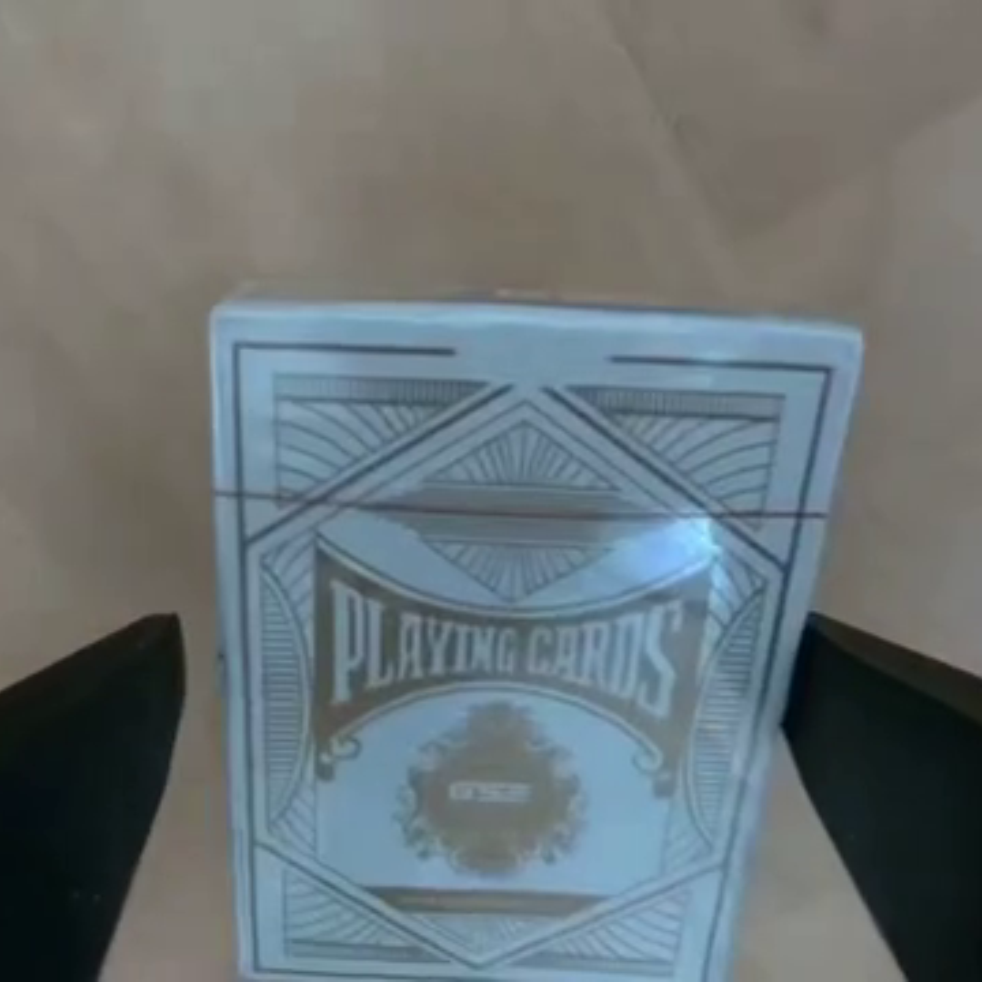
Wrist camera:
Q1. Estimate the distance between the camera and the playing-card box at pixel column 527, row 642. (in mm) Use a full sentence.
A1. The distance from the camera to the playing-card box at pixel column 527, row 642 is 89 mm.

Q2. Say the move that gets the fingers lined up with the playing-card box at pixel column 527, row 642. (in mm) Use a full sentence.
A2. To face the playing-card box at pixel column 527, row 642 head-on, the hand should translate 3 mm right and 11 mm up.

